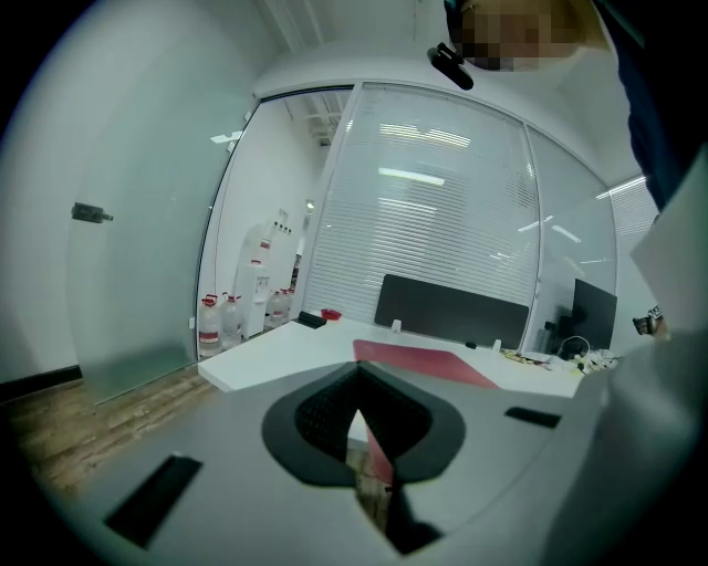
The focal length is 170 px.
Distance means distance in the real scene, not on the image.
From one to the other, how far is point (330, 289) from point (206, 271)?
1.399m

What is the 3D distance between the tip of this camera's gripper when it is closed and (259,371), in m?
0.290

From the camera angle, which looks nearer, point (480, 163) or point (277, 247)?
point (480, 163)

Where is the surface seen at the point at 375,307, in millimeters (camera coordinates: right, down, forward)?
(107, 116, 802)

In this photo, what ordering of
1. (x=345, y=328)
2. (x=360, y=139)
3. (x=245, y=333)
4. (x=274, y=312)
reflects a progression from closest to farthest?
(x=345, y=328), (x=360, y=139), (x=245, y=333), (x=274, y=312)

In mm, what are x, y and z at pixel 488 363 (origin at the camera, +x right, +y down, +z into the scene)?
(525, 309, 510)

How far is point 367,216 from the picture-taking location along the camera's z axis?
801mm

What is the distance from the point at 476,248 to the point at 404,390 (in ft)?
2.992

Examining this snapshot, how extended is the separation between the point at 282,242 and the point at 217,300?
4.284 ft

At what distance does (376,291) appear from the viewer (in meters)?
0.801

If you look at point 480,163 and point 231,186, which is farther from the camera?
point 231,186

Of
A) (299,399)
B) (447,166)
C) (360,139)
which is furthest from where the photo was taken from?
(360,139)

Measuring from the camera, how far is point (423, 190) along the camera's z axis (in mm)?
756

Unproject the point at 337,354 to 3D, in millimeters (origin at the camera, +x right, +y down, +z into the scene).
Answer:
(-44, 196, 443)

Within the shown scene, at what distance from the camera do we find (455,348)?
63.7cm

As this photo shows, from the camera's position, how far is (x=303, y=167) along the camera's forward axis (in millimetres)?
2425

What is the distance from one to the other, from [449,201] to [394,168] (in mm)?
339

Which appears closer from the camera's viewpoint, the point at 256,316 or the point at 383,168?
the point at 383,168

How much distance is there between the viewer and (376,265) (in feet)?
2.622

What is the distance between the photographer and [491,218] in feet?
2.305

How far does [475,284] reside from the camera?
726mm

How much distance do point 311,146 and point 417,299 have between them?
319.6cm

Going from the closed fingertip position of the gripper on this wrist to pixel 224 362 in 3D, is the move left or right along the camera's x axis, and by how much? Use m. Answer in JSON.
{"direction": "left", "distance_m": 0.273}

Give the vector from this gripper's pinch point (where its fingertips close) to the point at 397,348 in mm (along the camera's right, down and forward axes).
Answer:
(146, 174, 443)

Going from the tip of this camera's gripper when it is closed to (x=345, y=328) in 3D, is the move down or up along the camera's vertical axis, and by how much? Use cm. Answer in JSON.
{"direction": "down", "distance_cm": 12.9}

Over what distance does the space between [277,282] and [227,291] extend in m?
0.889

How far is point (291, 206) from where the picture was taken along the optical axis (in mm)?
2438
